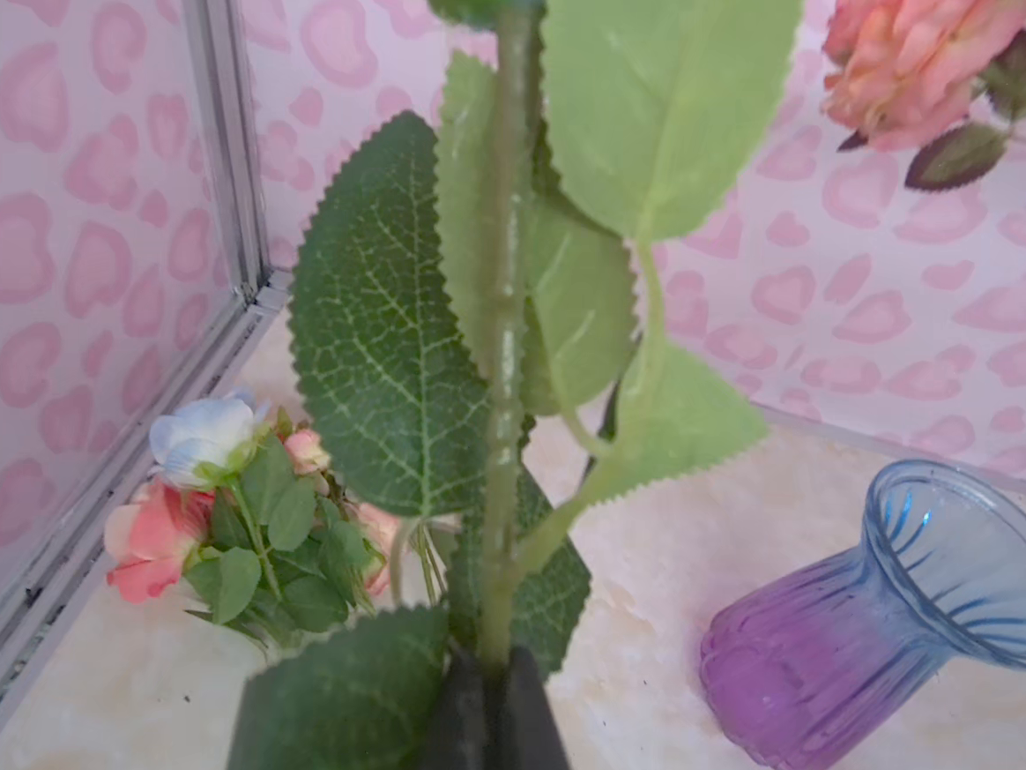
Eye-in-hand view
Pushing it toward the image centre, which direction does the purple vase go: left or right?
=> left
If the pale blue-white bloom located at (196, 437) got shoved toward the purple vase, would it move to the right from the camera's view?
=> yes
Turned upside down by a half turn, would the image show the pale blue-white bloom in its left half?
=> no
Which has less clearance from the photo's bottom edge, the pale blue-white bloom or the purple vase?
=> the purple vase
